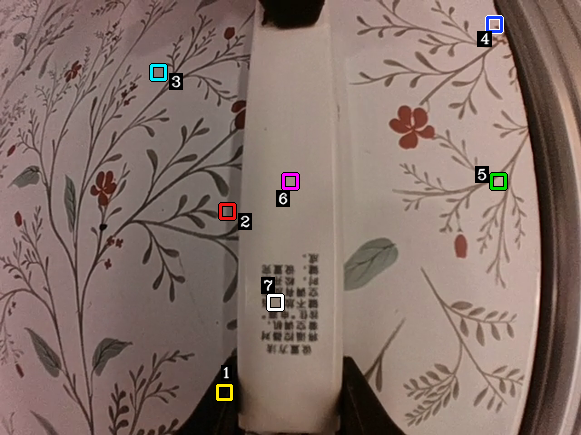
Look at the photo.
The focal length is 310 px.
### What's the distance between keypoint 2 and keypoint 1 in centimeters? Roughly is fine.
Roughly 6cm in a straight line.

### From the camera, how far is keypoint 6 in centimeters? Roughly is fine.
I'd estimate 9cm.

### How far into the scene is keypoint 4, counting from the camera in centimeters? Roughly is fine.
It's roughly 12cm from the lens.

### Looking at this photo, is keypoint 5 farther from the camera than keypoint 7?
Yes.

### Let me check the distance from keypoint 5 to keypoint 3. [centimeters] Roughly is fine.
Roughly 16cm in a straight line.

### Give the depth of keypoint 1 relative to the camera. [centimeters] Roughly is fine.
Approximately 7cm.

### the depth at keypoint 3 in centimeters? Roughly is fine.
I'd estimate 13cm.

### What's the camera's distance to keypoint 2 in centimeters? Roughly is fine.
Estimated at 11cm.

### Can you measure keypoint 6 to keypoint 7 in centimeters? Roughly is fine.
3cm

